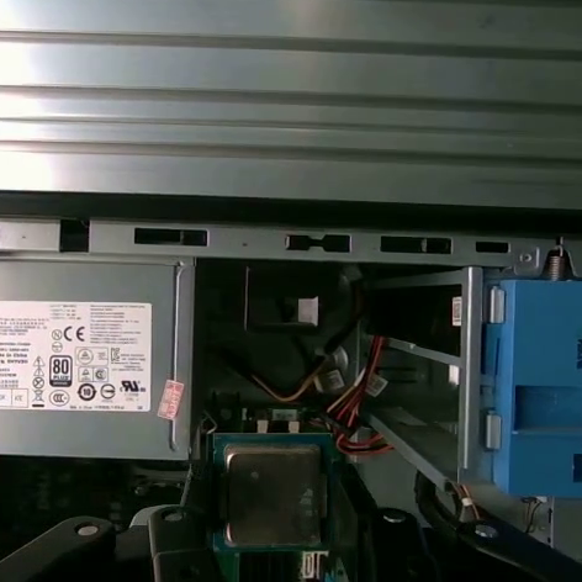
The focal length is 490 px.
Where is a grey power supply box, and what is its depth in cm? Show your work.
Location: (54, 359)
Edge pixels: (27, 454), (31, 260)
Apparent size = sqrt((31 - 27)^2 + (454 - 260)^2) = 194 px
Real size: about 7.6 cm
Depth = focal length * real size / apparent size = 490 * 7.6 / 194 = 19.2 cm
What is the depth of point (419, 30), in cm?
35.3
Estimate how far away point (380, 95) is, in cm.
35.3
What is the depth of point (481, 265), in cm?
18.4
